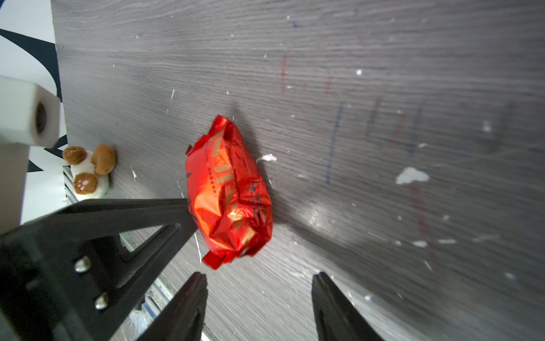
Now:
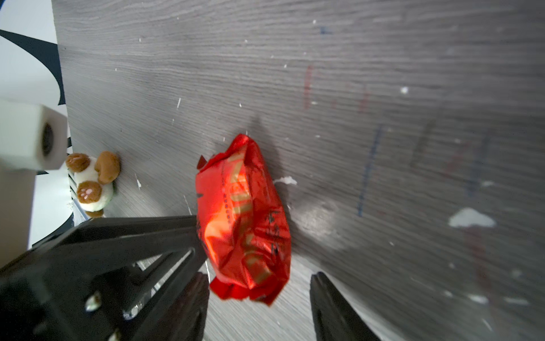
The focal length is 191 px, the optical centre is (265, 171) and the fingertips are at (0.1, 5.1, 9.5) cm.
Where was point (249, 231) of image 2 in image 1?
[234, 201]
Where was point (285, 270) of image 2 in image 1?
[267, 230]
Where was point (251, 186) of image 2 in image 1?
[231, 158]
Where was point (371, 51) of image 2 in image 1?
[332, 40]
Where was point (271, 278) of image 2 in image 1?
[255, 237]
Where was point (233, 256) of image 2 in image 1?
[221, 224]
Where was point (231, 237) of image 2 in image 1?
[218, 206]
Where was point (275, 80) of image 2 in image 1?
[257, 68]
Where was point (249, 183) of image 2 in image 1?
[229, 155]
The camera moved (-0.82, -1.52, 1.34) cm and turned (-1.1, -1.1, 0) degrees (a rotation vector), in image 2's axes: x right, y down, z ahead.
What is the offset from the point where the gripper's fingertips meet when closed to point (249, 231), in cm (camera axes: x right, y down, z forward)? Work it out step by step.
Same point in image 1: (234, 201)
Lens distortion: small
Corrected for the turn = (234, 201) rotated by (1.1, 1.1, 0) degrees = (238, 197)
Disparity in y = 197 − 231 = -34 px
Pixels from centre = 197 − 171 = 26 px
Depth = (focal length × move down − pixels from centre × move ahead) / disparity = (191 × (-1.52) − 26 × 1.34) / (-34) = (-290.32 − 34.84) / (-34) = -325.16 / (-34) = 9.6 cm
Right of the camera ≈ -0.8 cm
Down from the camera ≈ 2.8 cm
Offset = (right, down, depth) − fingertips = (-0.8, 2.8, 9.6) − (0.1, 5.1, 9.5) = (-0.9, -2.3, 0.1) cm
Between the fingers? no
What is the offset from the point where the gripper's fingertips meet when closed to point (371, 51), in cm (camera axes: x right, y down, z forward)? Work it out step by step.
Same point in image 1: (332, 40)
Lens distortion: small
Corrected for the turn = (332, 40) rotated by (1.1, 1.1, 0) degrees = (337, 34)
Disparity in x = 337 − 371 = -34 px
Pixels from centre = 337 − 265 = 72 px
Depth = (focal length × move right − pixels from centre × move ahead) / disparity = (191 × (-0.82) − 72 × 1.34) / (-34) = (-156.62 − 96.48) / (-34) = -253.1 / (-34) = 7.4 cm
Right of the camera ≈ 4.2 cm
Down from the camera ≈ -4.4 cm
Offset = (right, down, depth) − fingertips = (4.2, -4.4, 7.4) − (0.1, 5.1, 9.5) = (4.1, -9.5, -2.1) cm
Between the fingers? no
